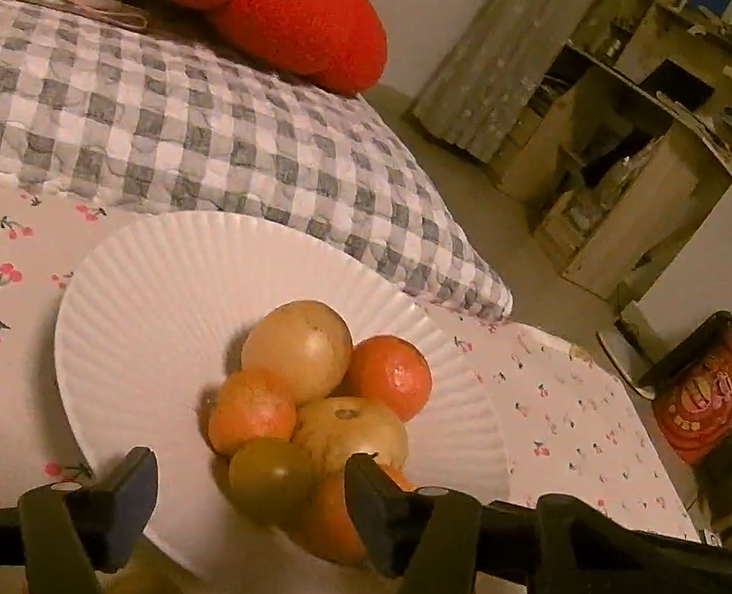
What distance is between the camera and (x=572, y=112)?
7.274ft

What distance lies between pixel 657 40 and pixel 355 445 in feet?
8.774

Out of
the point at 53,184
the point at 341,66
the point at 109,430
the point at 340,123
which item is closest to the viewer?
the point at 109,430

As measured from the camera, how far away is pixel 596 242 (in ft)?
6.232

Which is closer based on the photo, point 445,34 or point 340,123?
point 340,123

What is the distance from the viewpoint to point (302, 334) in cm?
24.1

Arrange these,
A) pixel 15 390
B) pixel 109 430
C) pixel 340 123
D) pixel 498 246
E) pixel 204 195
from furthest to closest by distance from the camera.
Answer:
pixel 498 246 → pixel 340 123 → pixel 204 195 → pixel 15 390 → pixel 109 430

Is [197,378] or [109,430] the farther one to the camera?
[197,378]

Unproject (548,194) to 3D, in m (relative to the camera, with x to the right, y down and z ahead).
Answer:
(0.819, -0.450, 2.415)

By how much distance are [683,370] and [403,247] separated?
4.795 ft

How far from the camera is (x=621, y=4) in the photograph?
2.213m

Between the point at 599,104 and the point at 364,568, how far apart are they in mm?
2441

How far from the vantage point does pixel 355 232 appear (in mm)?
391

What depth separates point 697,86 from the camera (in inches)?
77.79

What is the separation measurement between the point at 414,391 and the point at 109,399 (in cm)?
13.6

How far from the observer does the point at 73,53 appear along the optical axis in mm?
299

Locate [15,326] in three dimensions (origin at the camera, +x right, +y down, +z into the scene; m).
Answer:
(-0.153, 0.012, 0.218)

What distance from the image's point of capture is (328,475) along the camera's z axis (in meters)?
0.194

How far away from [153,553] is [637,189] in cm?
193.8

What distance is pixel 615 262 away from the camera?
1979 mm

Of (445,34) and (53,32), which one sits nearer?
(53,32)

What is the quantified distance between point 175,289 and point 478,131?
7.401 feet

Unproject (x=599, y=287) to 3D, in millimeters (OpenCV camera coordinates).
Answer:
(894, -46, 2041)
